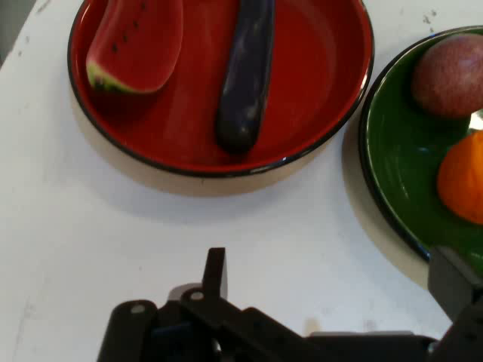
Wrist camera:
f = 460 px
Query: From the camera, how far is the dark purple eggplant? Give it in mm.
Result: 338 millimetres.
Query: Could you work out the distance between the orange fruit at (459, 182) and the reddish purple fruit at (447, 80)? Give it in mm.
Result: 75 millimetres.
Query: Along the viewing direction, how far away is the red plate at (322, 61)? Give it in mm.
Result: 396 millimetres.
